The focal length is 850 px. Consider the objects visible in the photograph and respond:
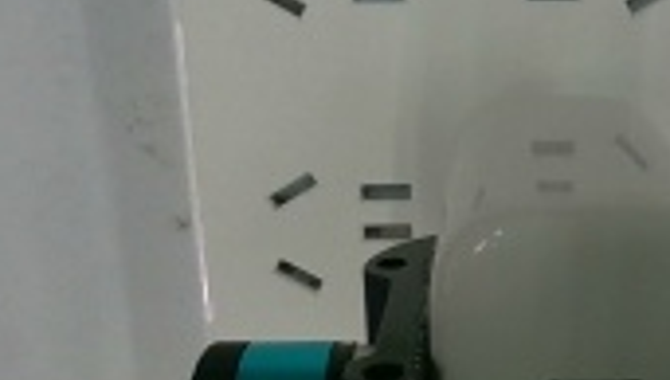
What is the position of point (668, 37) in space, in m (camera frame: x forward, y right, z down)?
(0.119, 0.048, -0.022)

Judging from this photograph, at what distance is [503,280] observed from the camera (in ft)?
0.244

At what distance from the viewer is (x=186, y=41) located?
13.1 centimetres

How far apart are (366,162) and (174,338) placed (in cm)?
6.4

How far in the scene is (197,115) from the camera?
0.132 metres

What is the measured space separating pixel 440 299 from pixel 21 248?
11.7cm

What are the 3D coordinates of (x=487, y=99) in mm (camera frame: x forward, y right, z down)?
(125, 23, -13)

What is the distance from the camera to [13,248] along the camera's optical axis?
172 millimetres

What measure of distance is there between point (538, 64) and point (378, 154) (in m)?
0.027

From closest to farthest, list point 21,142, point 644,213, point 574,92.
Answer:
1. point 644,213
2. point 574,92
3. point 21,142

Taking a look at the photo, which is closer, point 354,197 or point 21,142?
point 354,197

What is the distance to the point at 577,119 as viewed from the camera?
10.7cm

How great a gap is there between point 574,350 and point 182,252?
0.105 m

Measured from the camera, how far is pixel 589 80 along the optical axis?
12.2 centimetres

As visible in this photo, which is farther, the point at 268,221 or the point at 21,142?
the point at 21,142

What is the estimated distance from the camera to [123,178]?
0.546 ft

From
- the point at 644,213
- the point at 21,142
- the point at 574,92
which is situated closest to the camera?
the point at 644,213

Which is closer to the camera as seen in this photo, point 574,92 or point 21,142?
point 574,92

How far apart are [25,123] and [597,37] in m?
0.104

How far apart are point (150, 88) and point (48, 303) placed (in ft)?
0.155

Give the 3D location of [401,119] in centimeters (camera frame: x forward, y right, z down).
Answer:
(12.8, 1.0, -1.0)

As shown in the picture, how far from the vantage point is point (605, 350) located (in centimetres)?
7.5

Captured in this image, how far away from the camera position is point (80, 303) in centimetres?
17.3
